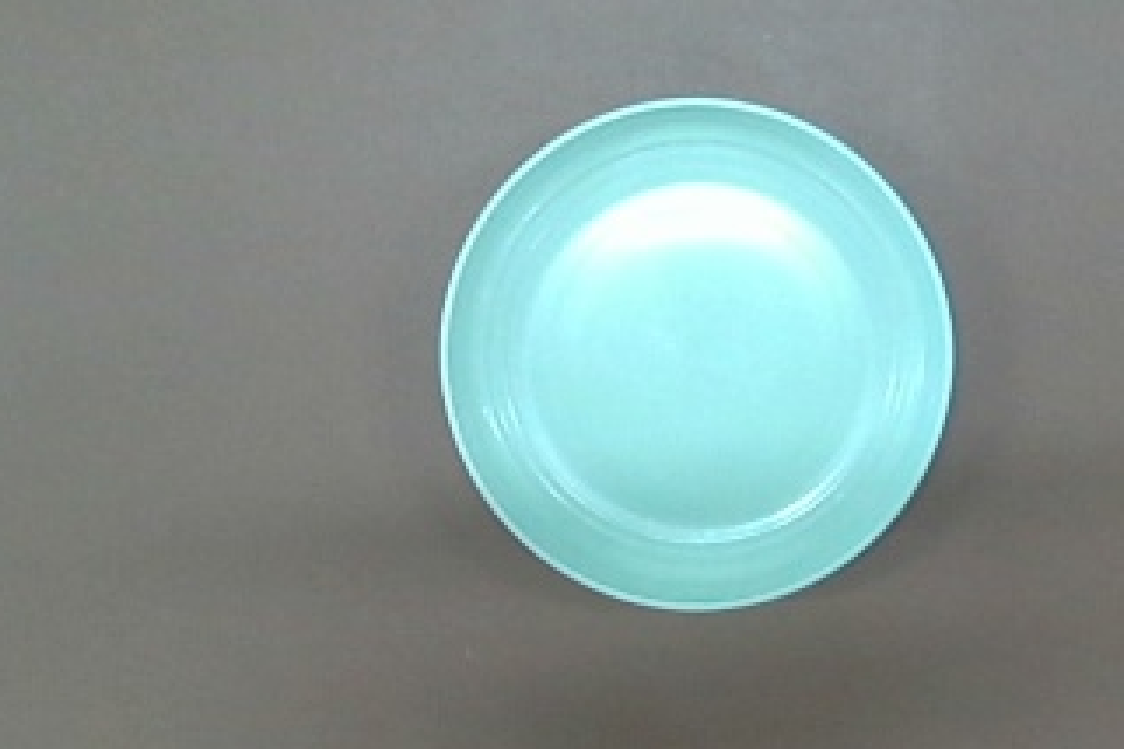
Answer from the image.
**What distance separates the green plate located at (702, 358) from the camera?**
54.1 cm

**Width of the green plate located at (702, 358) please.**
19.8 cm

